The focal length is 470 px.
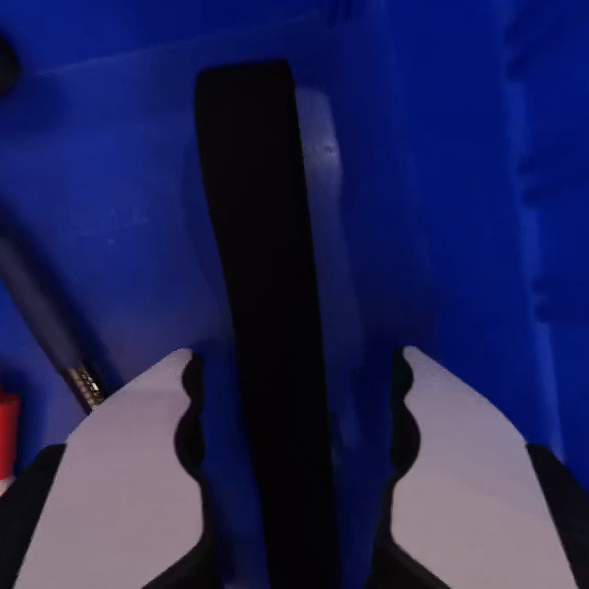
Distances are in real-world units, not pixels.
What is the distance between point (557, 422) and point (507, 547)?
42 mm

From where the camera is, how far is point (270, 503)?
0.14 meters

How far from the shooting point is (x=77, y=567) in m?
0.06

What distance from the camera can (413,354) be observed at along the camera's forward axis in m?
0.12

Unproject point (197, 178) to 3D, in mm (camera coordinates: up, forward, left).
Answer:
(30, 147, 28)

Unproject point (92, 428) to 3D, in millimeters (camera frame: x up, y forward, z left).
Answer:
(-28, 92, 40)

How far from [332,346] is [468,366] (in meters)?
0.04

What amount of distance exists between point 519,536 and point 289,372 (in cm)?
7.9

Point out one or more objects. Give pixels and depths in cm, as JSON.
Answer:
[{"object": "blue bin", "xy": [531, 10], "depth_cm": 9.1}]

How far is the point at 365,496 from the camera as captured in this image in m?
0.15

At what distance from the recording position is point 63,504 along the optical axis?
2.87 inches

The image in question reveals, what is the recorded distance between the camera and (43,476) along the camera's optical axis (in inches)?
3.11

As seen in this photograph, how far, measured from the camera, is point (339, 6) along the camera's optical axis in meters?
0.14

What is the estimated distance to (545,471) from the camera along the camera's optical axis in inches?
3.08
